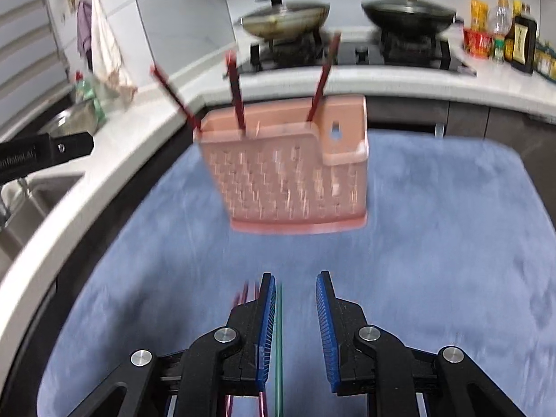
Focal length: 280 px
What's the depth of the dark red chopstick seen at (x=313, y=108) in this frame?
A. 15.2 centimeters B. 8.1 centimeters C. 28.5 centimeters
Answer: C.
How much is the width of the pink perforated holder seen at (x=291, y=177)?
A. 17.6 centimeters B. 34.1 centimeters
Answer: A.
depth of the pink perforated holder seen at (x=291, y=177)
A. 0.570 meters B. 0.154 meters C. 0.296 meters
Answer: C.
